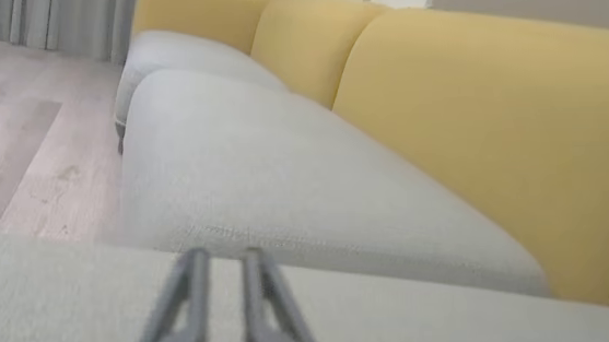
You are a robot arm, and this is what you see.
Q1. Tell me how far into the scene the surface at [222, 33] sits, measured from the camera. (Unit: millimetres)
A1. 2812mm

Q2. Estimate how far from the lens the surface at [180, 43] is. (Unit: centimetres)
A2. 223.9cm

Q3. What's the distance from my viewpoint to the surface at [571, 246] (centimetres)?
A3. 82.4cm

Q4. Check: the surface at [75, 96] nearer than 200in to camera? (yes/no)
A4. Yes

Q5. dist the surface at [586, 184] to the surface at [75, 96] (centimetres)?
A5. 214.7cm

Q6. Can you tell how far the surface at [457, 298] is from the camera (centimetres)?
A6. 49.4cm

